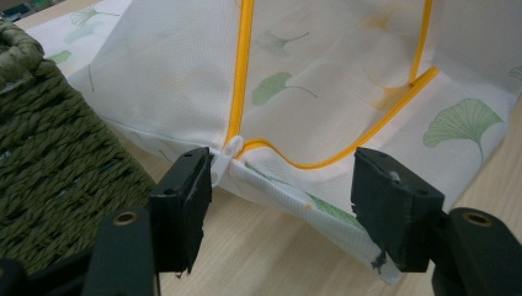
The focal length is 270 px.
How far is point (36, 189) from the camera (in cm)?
11.5
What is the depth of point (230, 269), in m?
0.160
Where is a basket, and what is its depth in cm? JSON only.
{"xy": [73, 176], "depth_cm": 12.6}
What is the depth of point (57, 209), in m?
0.127
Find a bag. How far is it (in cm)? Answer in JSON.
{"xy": [437, 101], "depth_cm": 23.2}
